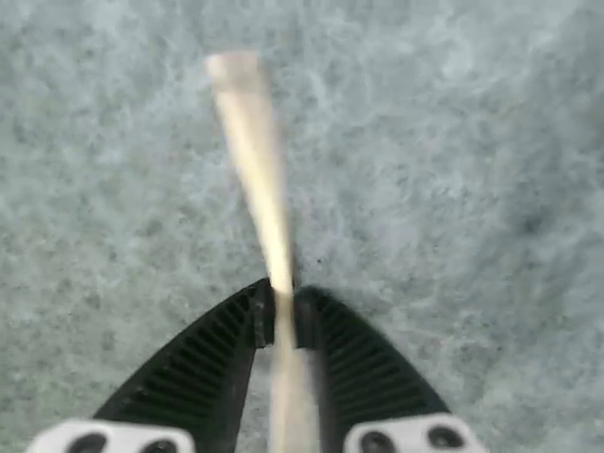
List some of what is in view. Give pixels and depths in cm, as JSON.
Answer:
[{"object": "single wooden chopstick", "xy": [247, 141], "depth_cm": 10.0}]

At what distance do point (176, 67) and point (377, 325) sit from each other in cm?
8.5

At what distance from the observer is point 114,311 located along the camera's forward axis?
12.3 centimetres

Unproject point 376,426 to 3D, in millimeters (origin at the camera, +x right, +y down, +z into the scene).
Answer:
(12, 36, 77)

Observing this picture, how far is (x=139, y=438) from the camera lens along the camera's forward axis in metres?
0.070

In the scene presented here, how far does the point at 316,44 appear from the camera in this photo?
0.300 feet

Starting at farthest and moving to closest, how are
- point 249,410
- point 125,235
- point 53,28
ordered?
point 249,410, point 125,235, point 53,28

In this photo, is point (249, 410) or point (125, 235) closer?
point (125, 235)

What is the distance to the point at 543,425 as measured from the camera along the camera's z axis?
0.136m

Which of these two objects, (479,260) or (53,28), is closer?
(53,28)

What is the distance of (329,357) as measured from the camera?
0.099 metres

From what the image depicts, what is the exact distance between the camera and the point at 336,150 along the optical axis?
101mm

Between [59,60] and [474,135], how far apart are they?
95mm

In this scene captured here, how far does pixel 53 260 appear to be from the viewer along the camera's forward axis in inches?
4.63

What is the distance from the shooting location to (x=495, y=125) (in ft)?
0.322

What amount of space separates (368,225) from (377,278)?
1.6 centimetres

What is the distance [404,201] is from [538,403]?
0.081m

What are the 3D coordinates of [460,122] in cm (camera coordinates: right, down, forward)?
(3.4, -2.4, 9.8)
